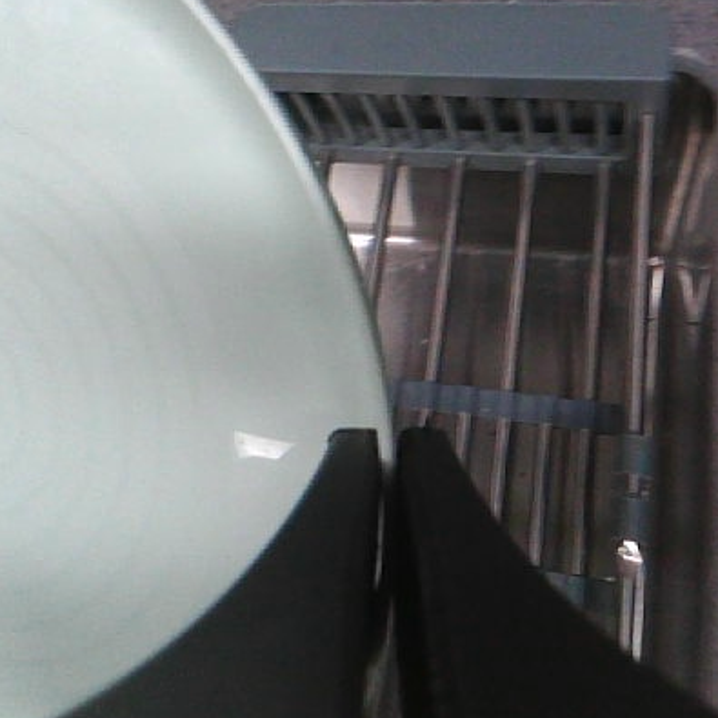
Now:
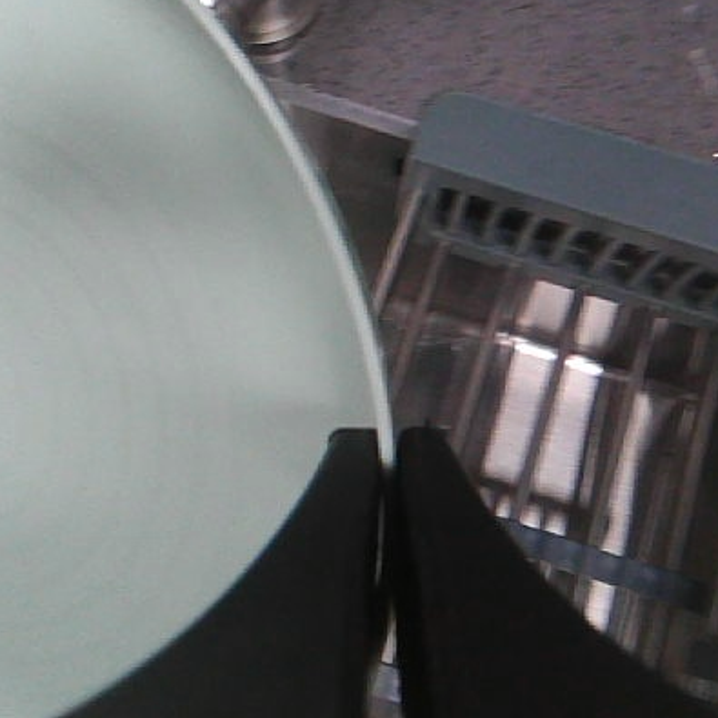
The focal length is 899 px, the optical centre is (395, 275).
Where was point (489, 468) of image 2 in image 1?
[392, 342]
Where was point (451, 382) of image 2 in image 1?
hidden
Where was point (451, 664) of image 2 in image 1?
on the gripper
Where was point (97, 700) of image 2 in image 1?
on the gripper
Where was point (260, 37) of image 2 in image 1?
hidden
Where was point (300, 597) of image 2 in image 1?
on the gripper
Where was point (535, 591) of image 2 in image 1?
on the gripper
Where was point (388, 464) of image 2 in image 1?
on the gripper
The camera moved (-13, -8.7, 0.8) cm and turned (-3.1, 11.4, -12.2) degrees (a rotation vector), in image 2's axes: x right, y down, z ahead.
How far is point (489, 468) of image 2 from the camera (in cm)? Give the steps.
Match in image 1: (392, 342)
Lens distortion: small
With the camera's turn undone = (392, 342) rotated by (3.1, -11.4, 12.2) degrees = (203, 273)
Shift in x = 203 - 489 = -286 px
Pixels from centre = 203 - 395 = -192 px
Depth = (focal length · move right - pixels from centre · move ahead) / shift = (899 · (-13) - (-192) · 0.8) / (-286) = (-11687 - (-153.6)) / (-286) = -11533.4 / (-286) = 40.3 cm
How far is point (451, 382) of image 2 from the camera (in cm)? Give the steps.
Match in image 1: hidden, so can't triangulate
Estimated depth ≈ 41.7 cm
